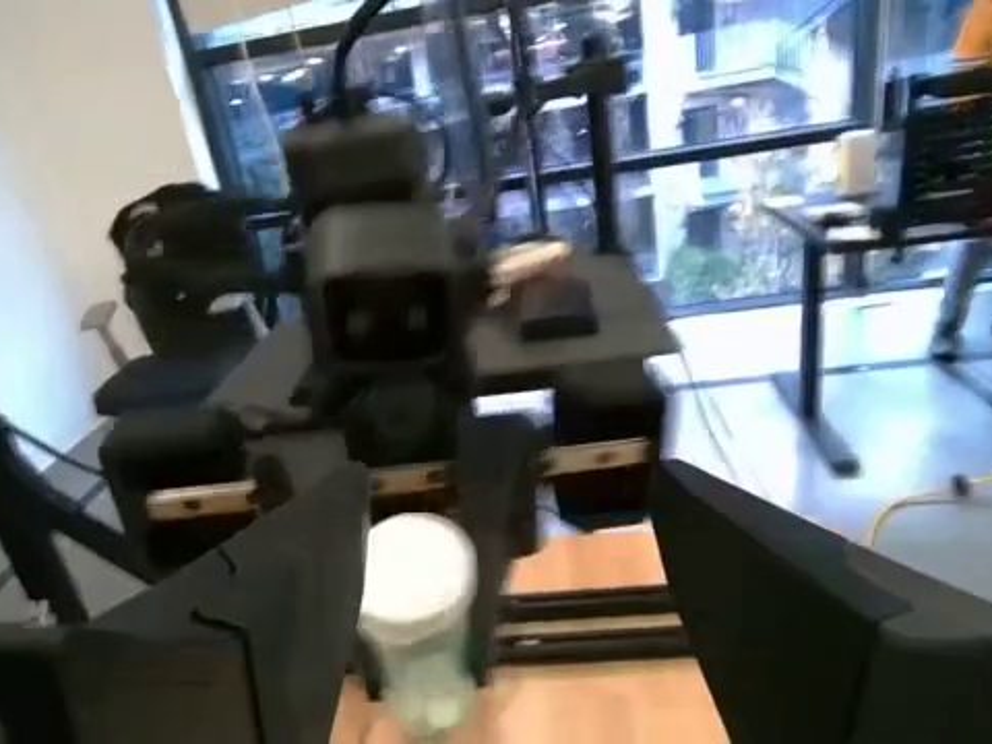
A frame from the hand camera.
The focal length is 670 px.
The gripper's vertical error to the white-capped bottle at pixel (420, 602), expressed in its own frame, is 3.4 centimetres down.
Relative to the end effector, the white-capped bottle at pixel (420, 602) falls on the left.
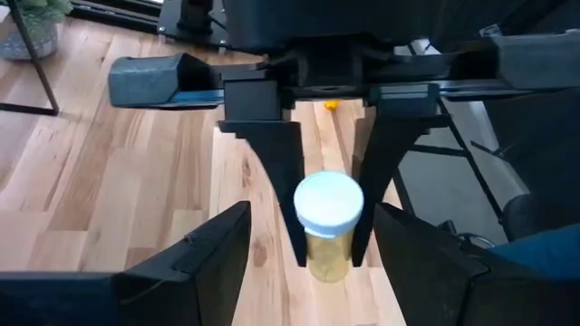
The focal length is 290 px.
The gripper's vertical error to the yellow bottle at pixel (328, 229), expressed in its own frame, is 0.3 centimetres down.
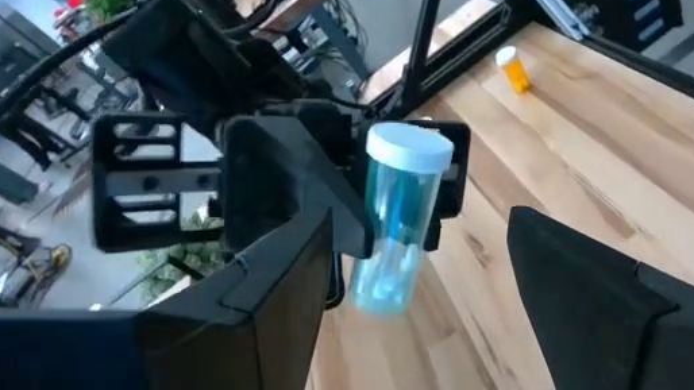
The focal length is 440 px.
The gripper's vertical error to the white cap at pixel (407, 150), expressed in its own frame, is 1.3 centimetres up.
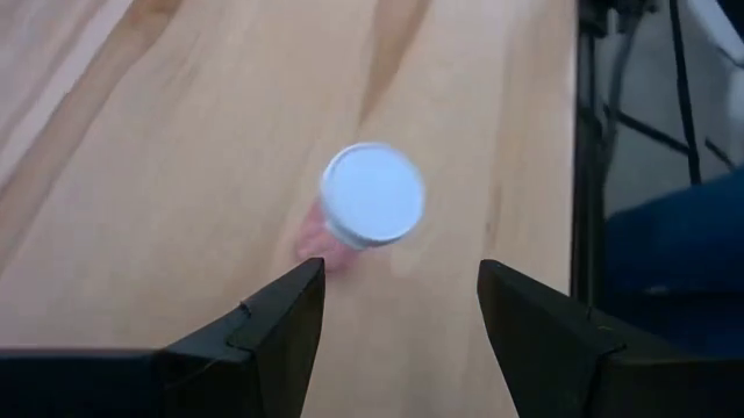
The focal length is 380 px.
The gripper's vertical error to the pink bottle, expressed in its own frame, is 2.5 centimetres up.
